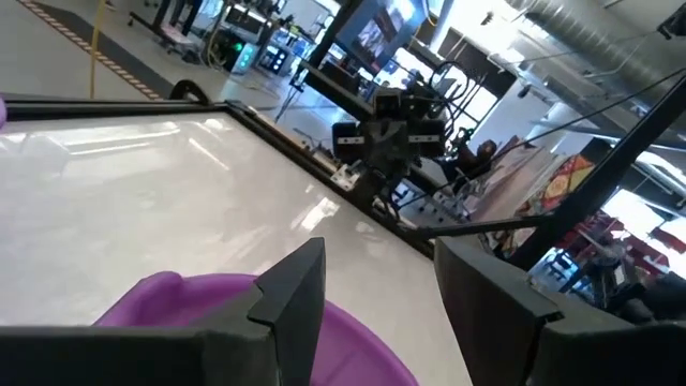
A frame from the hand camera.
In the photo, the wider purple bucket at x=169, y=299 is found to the left of the gripper.
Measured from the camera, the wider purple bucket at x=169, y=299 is 0.137 m away.
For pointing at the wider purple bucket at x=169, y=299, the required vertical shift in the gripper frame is down.
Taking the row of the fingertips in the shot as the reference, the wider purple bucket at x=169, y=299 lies below it.
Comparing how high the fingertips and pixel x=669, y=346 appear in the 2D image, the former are higher.
